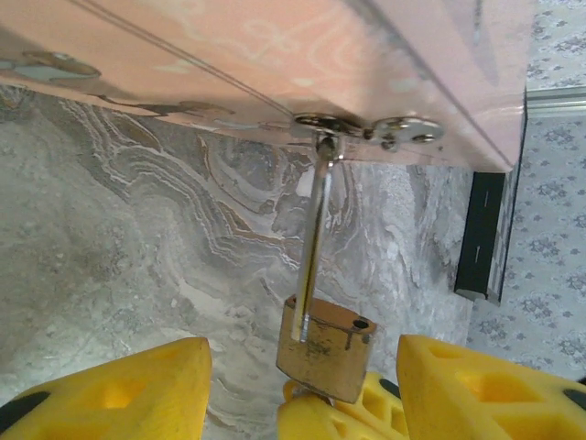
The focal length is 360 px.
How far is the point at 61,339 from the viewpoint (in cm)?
9.6

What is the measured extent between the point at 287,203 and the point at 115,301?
0.087 m

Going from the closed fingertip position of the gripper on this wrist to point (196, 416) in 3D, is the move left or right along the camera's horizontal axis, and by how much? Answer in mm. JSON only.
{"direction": "left", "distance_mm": 25}

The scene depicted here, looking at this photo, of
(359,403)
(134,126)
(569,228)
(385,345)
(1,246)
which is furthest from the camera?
(569,228)

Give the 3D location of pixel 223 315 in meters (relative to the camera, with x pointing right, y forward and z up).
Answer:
(-0.030, 0.144, -0.038)

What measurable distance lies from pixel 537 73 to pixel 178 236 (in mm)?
813

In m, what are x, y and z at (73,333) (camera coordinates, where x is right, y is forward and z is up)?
(-0.062, 0.098, -0.031)

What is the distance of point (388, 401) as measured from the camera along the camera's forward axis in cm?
13.6

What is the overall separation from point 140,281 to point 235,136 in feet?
0.199

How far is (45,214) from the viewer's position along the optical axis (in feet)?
0.293

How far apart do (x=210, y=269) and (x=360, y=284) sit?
5.36 inches

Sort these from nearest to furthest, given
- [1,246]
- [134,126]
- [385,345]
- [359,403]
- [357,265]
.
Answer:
[1,246], [134,126], [359,403], [357,265], [385,345]

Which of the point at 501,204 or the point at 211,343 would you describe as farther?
the point at 501,204

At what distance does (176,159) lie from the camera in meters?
0.118

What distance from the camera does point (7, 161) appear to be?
3.24 inches

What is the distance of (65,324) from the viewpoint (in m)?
0.096

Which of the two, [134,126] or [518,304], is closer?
[134,126]

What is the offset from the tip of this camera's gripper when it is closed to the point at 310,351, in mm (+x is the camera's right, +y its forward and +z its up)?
(3, 21, -6)

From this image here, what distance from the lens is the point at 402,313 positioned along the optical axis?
1.066 ft

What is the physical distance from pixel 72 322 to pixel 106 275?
0.015 meters

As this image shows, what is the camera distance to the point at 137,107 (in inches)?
3.67

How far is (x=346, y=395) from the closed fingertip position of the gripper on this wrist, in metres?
0.032

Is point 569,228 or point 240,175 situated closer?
point 240,175

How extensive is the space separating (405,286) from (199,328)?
0.233 m

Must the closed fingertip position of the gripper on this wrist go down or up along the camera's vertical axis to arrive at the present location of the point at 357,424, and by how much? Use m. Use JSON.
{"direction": "down", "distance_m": 0.033}

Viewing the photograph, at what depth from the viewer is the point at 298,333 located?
0.352 feet

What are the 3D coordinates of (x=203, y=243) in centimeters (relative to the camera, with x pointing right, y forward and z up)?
(-3.4, 13.2, -0.8)
